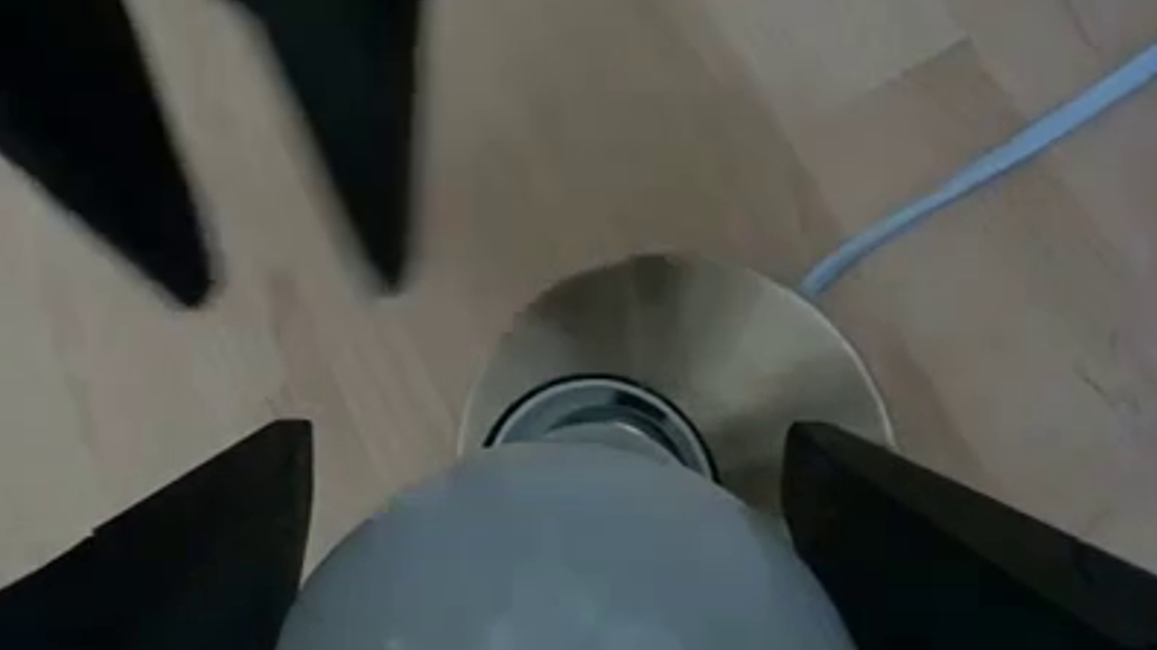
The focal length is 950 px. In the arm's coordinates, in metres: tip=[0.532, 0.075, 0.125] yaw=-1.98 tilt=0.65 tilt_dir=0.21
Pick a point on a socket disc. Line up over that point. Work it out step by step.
Socket disc: pixel (677, 351)
Where the gripper would land: (561, 462)
Offset right in the picture ≈ -0.011 m (as if seen from straight overhead; perspective puts the point's pixel right of the landing spot)
Offset up in the picture ≈ 0.026 m
Picture right, in the arm's axes = (cos(yaw), sin(yaw)) = (cos(-1.98), sin(-1.98)) = (-0.398, -0.917)
Picture up, in the arm's axes = (-sin(yaw), cos(yaw)) = (0.917, -0.398)
Move = offset right × picture right + offset up × picture up = -0.011 × (-0.398, -0.917) + 0.026 × (0.917, -0.398) = (0.028, 0.000) m
New position = tip + move = (0.532, 0.075) + (0.028, 0.000) = (0.560, 0.075) m
Length of the move = √(0.028² + 0.000²) = 0.028 m
Lined up before moving (within 0.02 m)? 0.028 ≥ 0.02, so no
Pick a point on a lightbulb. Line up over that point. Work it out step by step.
Lightbulb: pixel (569, 639)
Where the gripper would land: (561, 462)
Offset right in the picture ≈ 0.012 m
Offset up in the picture ≈ -0.015 m
Picture right, in the arm's axes = (cos(yaw), sin(yaw)) = (cos(-1.98), sin(-1.98)) = (-0.398, -0.917)
Picture up, in the arm's axes = (-sin(yaw), cos(yaw)) = (0.917, -0.398)
Move = offset right × picture right + offset up × picture up = 0.012 × (-0.398, -0.917) + (-0.015) × (0.917, -0.398) = (-0.019, -0.005) m
New position = tip + move = (0.532, 0.075) + (-0.019, -0.005) = (0.513, 0.070) m
Length of the move = √((-0.019)² + (-0.005)²) = 0.01965 m
Lined up before moving (within 0.02 m)? 0.01965 < 0.02, so yes
